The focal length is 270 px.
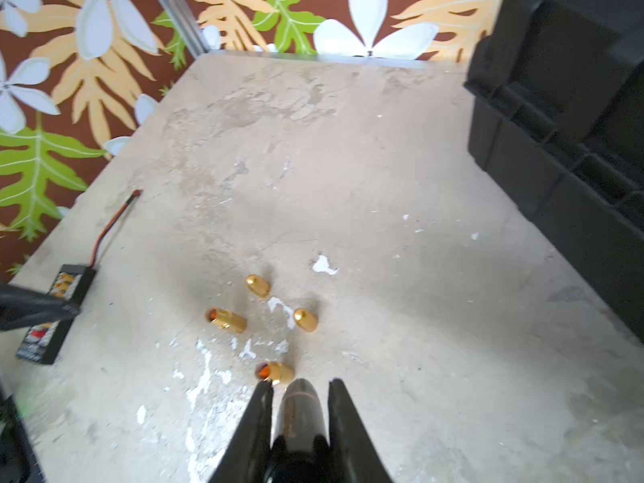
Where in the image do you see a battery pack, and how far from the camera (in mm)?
[78, 285], 401 mm

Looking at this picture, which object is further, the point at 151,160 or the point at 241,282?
the point at 151,160

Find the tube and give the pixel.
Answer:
[300, 405]

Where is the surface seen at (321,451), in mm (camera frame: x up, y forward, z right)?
(-54, 75, 0)

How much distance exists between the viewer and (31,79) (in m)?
0.450

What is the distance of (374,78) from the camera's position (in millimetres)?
447

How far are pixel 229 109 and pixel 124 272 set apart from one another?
13.39 inches

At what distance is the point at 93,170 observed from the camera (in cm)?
58.3

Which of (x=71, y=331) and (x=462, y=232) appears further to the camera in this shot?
(x=71, y=331)

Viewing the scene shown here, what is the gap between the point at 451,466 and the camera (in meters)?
0.229

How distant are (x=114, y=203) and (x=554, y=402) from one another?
670mm

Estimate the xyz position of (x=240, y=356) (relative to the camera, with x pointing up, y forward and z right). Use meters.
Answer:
(-0.124, 0.308, -0.095)

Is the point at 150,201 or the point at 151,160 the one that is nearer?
the point at 150,201

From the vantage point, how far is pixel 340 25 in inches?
19.07

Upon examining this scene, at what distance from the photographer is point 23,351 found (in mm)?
370

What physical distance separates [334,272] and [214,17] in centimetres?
64.8

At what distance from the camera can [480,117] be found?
286 mm

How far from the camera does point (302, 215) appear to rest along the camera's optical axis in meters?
0.369

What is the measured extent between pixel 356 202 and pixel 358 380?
0.194m
